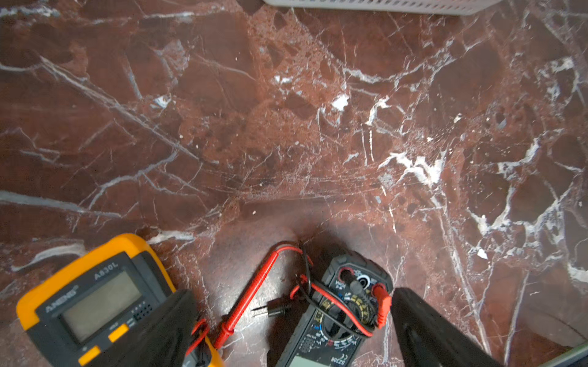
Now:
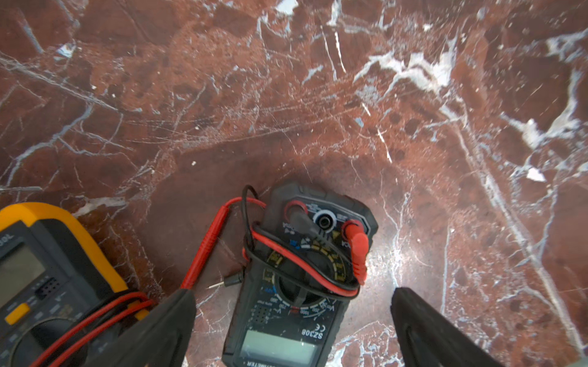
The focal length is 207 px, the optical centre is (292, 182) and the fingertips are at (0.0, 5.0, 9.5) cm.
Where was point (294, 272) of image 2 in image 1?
[336, 315]
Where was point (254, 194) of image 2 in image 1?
[299, 244]
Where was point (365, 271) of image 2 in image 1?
[385, 321]
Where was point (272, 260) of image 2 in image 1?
[323, 306]
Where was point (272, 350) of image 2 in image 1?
out of view
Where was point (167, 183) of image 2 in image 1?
[230, 226]
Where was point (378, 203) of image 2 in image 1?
[383, 261]
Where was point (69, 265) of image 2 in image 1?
[162, 295]
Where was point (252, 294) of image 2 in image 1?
[304, 329]
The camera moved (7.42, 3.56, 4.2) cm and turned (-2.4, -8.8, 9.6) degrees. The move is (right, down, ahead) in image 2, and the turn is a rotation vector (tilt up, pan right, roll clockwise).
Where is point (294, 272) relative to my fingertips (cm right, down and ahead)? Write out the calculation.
Same point in image 1: (336, 315)
Lens distortion: small
With the camera's turn undone = (336, 315) rotated by (2.4, 8.8, -9.6) degrees = (391, 298)
Parallax in x = 391 − 294 = 97 px
Pixels from centre = 391 − 292 = 99 px
Depth = (focal length × move right − pixels from centre × move ahead) / parallax = (207 × 7.42 − 99 × 4.2) / 97 = (1535.94 − 415.8) / 97 = 1120.14 / 97 = 11.5 cm
Right of the camera ≈ 0.1 cm
Down from the camera ≈ 4.7 cm
From the fingertips = (right, down, depth) − fingertips = (0.1, 4.7, 11.5) − (0.0, 5.0, 9.5) = (0.1, -0.3, 2.0) cm
Between the fingers? no
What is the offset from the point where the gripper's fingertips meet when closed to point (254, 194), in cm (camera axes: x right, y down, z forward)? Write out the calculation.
Same point in image 1: (299, 244)
Lens distortion: small
With the camera's turn undone = (299, 244) rotated by (2.4, 8.8, -9.6) degrees = (341, 231)
Parallax in x = 341 − 254 = 87 px
Pixels from centre = 341 − 292 = 49 px
Depth = (focal length × move right − pixels from centre × move ahead) / parallax = (207 × 7.42 − 49 × 4.2) / 87 = (1535.94 − 205.8) / 87 = 1330.14 / 87 = 15.3 cm
Right of the camera = (x − centre x) × depth / focal length = (254 − 292) × 15.3 / 207 = -2.8 cm
Down from the camera = (y − centre y) × depth / focal length = (194 − 182) × 15.3 / 207 = 0.9 cm
From the fingertips = (right, down, depth) − fingertips = (-2.8, 0.9, 15.3) − (0.0, 5.0, 9.5) = (-2.8, -4.1, 5.8) cm
Between the fingers? no
